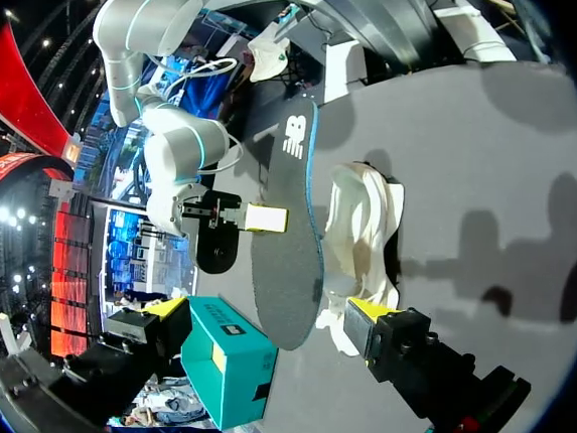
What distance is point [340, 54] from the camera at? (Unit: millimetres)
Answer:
Depth: 773 millimetres.
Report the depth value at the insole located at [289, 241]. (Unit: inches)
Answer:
7.7 inches or so.
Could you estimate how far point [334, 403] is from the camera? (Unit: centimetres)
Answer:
About 29.2 centimetres from the camera.
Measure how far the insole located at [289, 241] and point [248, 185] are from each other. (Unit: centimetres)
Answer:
Around 53.7 centimetres.
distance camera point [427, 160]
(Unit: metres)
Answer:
Approximately 0.281 metres.
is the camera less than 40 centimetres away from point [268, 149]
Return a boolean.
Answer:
False
